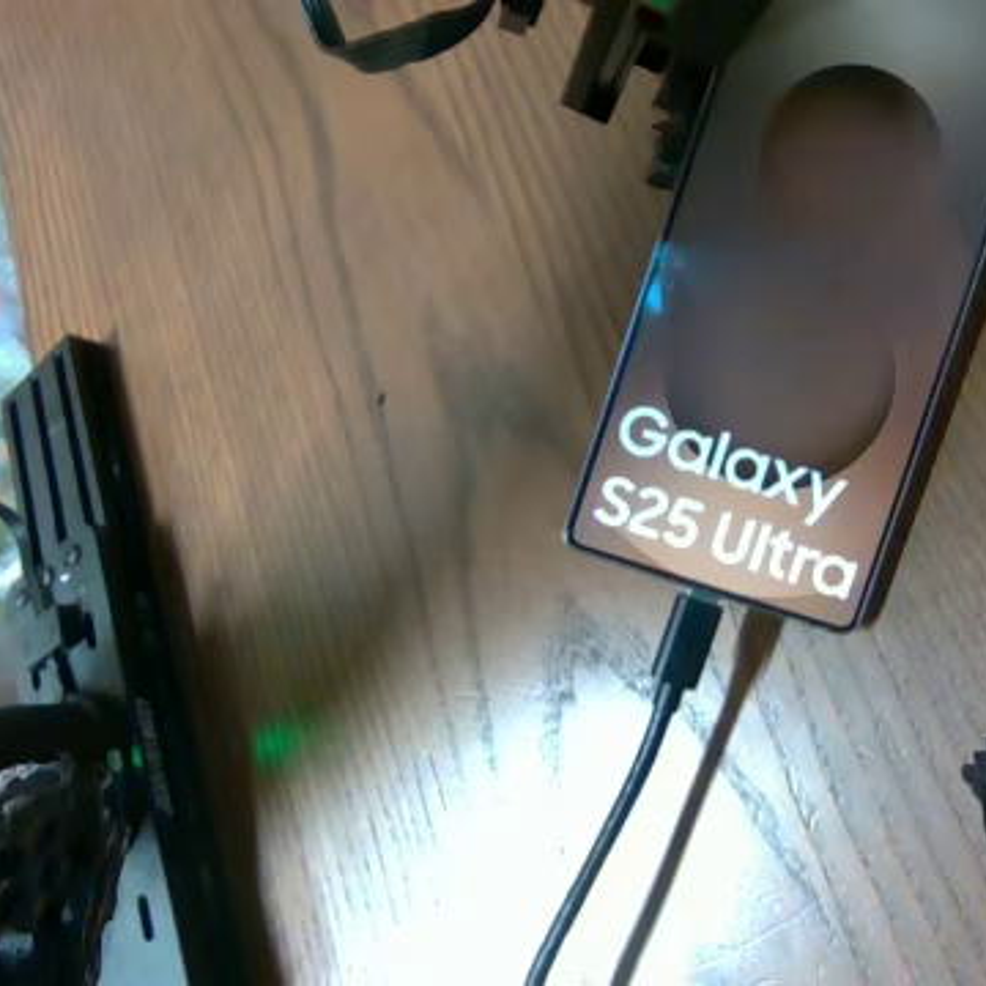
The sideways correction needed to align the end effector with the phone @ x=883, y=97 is 8.7 centimetres to the right.
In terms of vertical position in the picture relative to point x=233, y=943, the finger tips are further up.
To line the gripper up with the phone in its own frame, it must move 6.9 centimetres up.
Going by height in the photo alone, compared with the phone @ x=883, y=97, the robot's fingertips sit lower.
